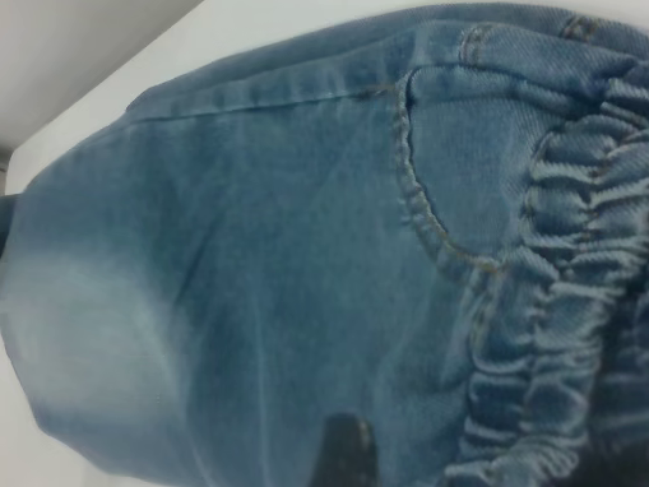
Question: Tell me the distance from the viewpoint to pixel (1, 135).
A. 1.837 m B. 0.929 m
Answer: B

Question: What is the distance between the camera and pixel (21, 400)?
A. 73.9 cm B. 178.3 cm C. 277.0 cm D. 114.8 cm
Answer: A

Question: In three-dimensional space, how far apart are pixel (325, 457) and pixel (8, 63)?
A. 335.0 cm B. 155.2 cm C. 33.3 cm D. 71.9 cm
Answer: D

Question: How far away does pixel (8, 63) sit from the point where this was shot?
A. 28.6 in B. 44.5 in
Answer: A

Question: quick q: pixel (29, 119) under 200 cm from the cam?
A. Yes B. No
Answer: A

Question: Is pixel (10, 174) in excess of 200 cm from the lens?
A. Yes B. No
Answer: B

